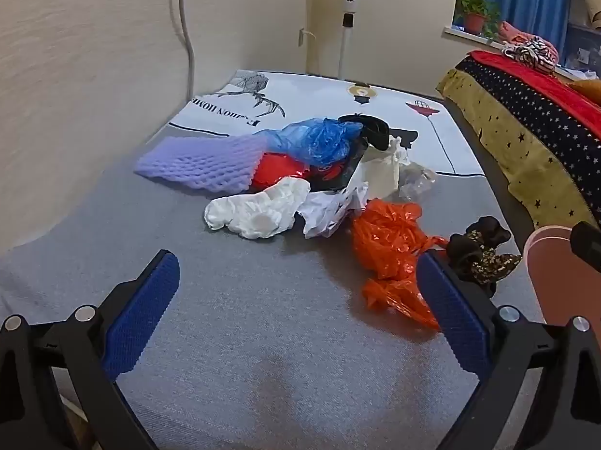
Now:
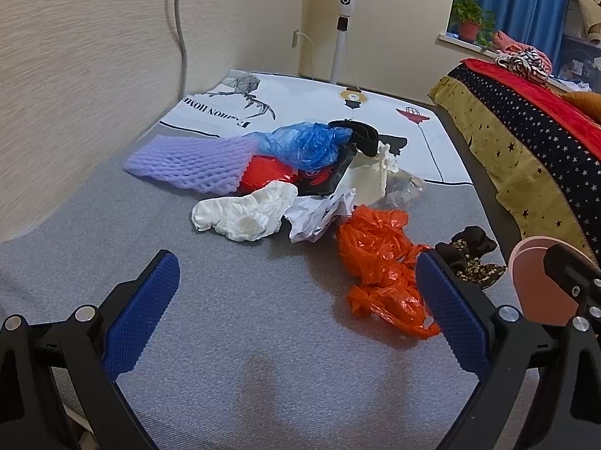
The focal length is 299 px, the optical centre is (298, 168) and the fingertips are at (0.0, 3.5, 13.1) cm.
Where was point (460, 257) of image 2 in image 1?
[475, 248]
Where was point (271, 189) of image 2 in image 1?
[283, 186]
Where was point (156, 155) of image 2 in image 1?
[166, 156]
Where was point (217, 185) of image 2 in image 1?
[229, 184]
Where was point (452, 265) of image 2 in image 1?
[466, 258]
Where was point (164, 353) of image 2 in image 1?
[179, 353]
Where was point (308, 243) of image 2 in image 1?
[321, 238]
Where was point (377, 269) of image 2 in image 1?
[392, 262]
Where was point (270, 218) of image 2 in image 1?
[283, 214]
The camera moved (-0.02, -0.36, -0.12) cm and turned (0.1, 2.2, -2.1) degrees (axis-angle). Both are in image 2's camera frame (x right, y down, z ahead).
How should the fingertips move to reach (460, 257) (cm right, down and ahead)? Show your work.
Same point in image 1: (475, 248)
Lens distortion: too large to triangulate
Depth ≈ 22.2 cm
Right of the camera ≈ 14.0 cm
Down from the camera ≈ 7.7 cm
Offset = (right, down, depth) − fingertips = (14.0, 7.7, 22.2) − (0.0, 3.5, 13.1) = (14.0, 4.2, 9.1) cm
Is that point where the fingertips would close? no
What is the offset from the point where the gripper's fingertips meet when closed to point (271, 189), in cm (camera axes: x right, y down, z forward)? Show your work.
Same point in image 1: (283, 186)
Lens distortion: small
Without the rotation = (283, 186) rotated by (-0.1, -2.2, 2.1) degrees = (271, 186)
Shift in y = 186 − 189 = -3 px, too small to triangulate
Depth ≈ 27.5 cm
Right of the camera = (x − centre x) × depth / focal length = (271 − 298) × 27.5 / 299 = -2.5 cm
Down from the camera = (y − centre y) × depth / focal length = (189 − 168) × 27.5 / 299 = 1.9 cm
Offset = (right, down, depth) − fingertips = (-2.5, 1.9, 27.5) − (0.0, 3.5, 13.1) = (-2.5, -1.6, 14.4) cm
Is that point where the fingertips would close? no
